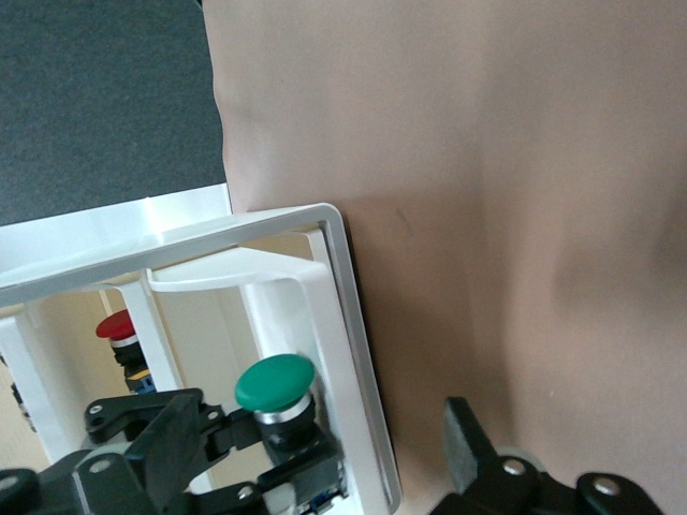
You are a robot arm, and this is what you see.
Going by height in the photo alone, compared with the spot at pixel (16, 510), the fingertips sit higher.
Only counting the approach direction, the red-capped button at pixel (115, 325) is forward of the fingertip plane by 0.135 meters.
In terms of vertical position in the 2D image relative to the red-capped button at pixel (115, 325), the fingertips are further down.
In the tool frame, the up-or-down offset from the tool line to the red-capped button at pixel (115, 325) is 0.004 meters up.
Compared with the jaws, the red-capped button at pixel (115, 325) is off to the left.
